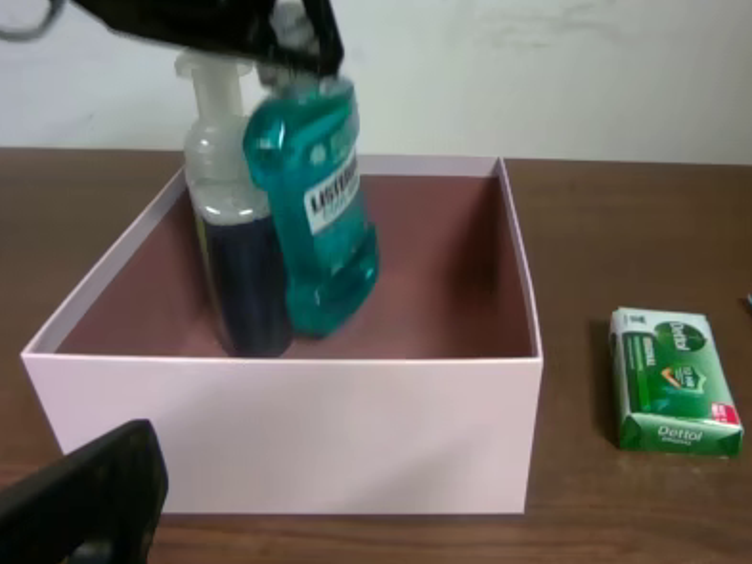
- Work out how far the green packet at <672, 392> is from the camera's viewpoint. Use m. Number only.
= 0.308
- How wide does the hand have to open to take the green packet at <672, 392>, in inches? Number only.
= 2.2
